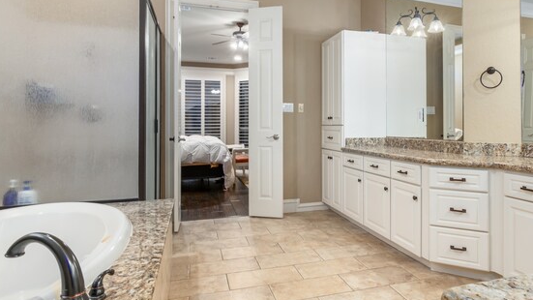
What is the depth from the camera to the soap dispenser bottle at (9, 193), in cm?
193.6
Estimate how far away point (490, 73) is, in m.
2.583
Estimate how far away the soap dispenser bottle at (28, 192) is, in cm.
195.0
